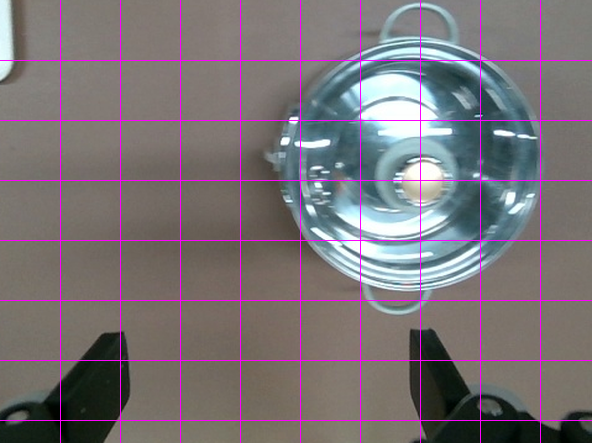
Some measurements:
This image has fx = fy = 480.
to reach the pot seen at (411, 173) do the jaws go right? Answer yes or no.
Yes
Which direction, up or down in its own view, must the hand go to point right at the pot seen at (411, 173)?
Up
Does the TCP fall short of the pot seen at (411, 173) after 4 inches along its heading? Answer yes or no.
Yes
